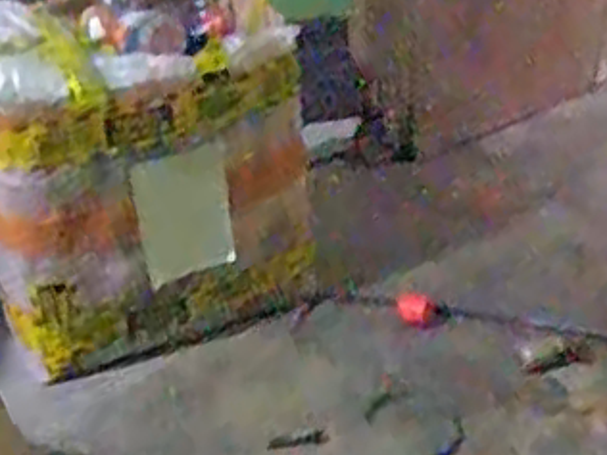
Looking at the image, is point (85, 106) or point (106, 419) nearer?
point (85, 106)

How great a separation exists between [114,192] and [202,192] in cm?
9.4

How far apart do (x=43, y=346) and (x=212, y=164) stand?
0.879 feet

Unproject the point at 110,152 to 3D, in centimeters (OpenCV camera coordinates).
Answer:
(-20.0, -7.8, 115.3)

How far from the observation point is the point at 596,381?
116.9 cm

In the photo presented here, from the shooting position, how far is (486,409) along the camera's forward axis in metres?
1.174

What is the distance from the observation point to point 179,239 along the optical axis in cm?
120.4

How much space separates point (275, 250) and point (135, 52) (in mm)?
290

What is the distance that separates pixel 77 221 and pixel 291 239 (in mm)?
236

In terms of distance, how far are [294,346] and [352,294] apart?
92mm

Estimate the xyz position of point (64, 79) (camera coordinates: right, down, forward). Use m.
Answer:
(-0.228, -0.141, 1.063)

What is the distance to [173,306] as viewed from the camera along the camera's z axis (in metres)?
1.230

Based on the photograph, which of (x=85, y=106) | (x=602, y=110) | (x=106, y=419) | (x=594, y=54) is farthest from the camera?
(x=594, y=54)

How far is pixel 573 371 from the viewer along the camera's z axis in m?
1.177

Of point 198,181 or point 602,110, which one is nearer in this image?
point 198,181

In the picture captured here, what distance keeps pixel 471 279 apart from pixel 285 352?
29.1 centimetres

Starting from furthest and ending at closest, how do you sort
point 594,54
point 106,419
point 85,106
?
point 594,54 > point 106,419 > point 85,106

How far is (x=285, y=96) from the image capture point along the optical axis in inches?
46.67

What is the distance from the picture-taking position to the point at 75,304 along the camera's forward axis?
46.95 inches

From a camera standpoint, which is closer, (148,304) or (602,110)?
(148,304)

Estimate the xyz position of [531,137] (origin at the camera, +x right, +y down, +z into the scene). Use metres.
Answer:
(0.313, -0.124, 1.495)

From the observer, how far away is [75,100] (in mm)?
1077

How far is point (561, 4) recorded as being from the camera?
170.7cm
